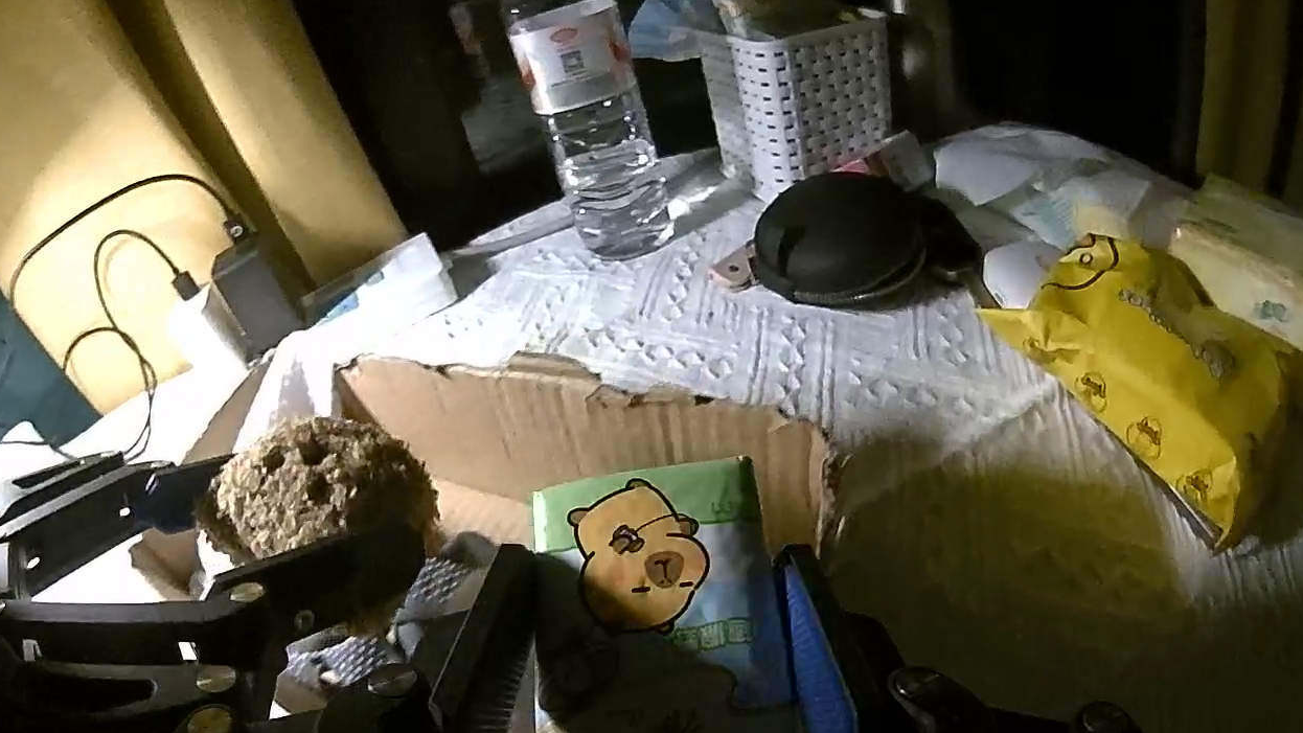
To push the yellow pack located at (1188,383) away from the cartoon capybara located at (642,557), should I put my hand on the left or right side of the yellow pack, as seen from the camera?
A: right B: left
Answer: B
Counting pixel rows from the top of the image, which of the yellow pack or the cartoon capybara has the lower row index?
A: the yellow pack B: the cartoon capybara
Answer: A
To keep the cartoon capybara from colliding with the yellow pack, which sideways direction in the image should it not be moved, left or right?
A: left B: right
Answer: B
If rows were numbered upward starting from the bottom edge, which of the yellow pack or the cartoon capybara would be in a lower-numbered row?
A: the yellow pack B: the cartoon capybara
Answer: B
